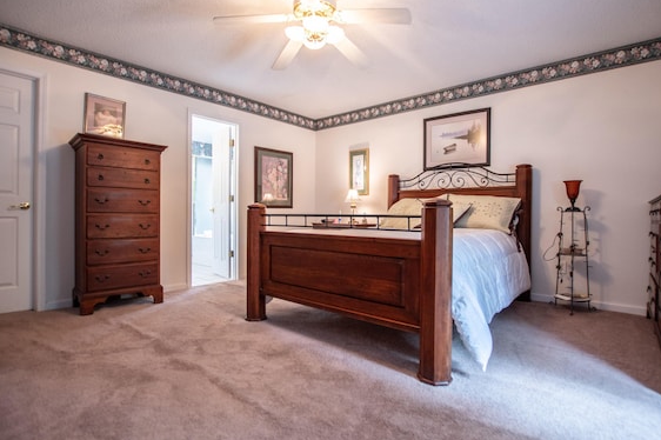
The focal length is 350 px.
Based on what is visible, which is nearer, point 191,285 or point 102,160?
point 102,160

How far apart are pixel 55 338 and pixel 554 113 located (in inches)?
182

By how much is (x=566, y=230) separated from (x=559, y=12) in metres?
1.93

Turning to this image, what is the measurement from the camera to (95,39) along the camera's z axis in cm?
312

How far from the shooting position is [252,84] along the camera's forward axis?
161 inches

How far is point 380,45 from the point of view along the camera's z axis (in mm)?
3080

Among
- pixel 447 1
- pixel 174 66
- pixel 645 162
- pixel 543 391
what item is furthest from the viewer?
pixel 174 66

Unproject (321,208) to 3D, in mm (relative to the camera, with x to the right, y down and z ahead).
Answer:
(-135, -178, 5598)

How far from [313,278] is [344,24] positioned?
1940 mm

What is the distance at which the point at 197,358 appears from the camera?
2.05m

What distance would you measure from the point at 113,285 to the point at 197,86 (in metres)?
2.41

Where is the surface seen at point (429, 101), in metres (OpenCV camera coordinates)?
(1.25, -1.47, 4.30)

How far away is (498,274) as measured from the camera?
2492mm

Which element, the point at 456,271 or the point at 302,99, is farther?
the point at 302,99

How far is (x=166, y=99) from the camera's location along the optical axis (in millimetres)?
3908

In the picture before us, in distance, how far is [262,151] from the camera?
4.84 meters

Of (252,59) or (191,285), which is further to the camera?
(191,285)

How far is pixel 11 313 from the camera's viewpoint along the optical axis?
2986 millimetres

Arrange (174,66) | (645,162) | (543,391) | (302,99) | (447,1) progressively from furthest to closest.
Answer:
(302,99) > (174,66) > (645,162) > (447,1) > (543,391)

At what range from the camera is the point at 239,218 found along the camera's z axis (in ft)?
15.1

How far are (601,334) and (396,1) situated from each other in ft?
9.25

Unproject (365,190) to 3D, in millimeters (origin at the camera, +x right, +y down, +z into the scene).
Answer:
(506, -430, 4972)

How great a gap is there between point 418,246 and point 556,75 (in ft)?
9.29
